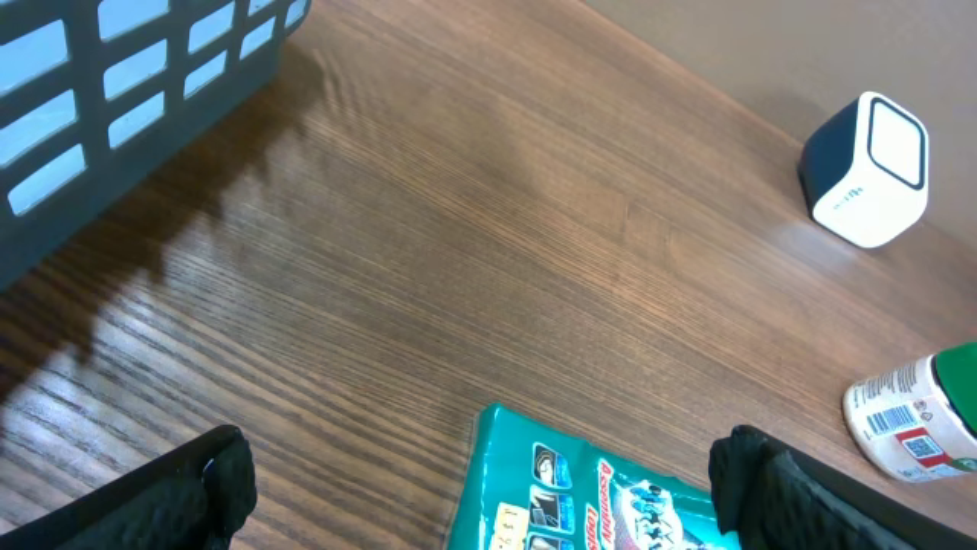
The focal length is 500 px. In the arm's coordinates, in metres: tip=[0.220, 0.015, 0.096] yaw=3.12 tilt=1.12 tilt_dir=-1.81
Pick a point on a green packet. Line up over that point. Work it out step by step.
Green packet: pixel (557, 495)
Going straight down, the gripper lands at: (362, 532)
Gap right in the picture ≈ 0.071 m
Gap up in the picture ≈ 0.016 m
Picture right, in the arm's axes = (cos(yaw), sin(yaw)) = (cos(3.12), sin(3.12)) = (-1.000, 0.022)
Picture up, in the arm's axes = (-sin(yaw), cos(yaw)) = (-0.022, -1.000)
Move = gap right × picture right + gap up × picture up = 0.071 × (-1.000, 0.022) + 0.016 × (-0.022, -1.000) = (-0.071, -0.014) m
Goal = tip + move = (0.220, 0.015) + (-0.071, -0.014) = (0.149, 0.001) m
Length of the move = √((-0.071)² + (-0.014)²) = 0.072 m
Already lined up (within 0.02 m)? 0.072 ≥ 0.02, so no
